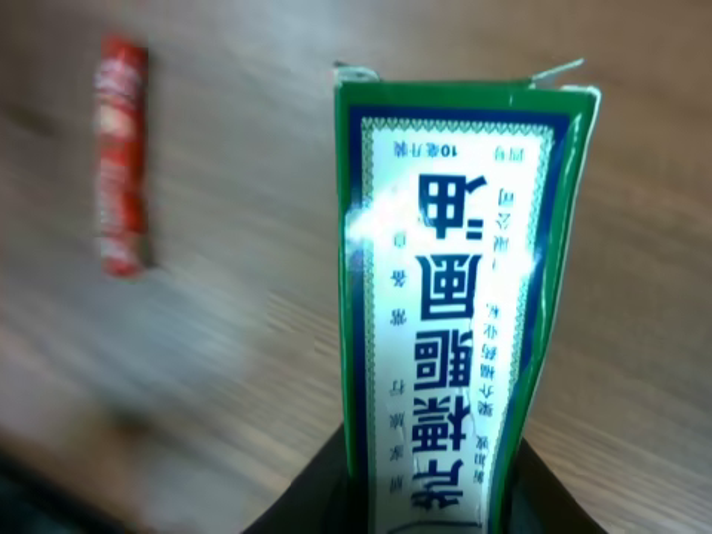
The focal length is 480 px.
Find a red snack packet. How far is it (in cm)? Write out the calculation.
Location: (122, 74)
Endpoints: (120, 37), (120, 275)
Apparent size = 275 - 37 = 238 px
True size ≈ 17.0 cm
Depth = focal length * true size / apparent size = 480 * 17.0 / 238 = 34.3 cm
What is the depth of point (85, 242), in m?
0.366
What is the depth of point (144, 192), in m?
0.345
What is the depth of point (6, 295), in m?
0.396
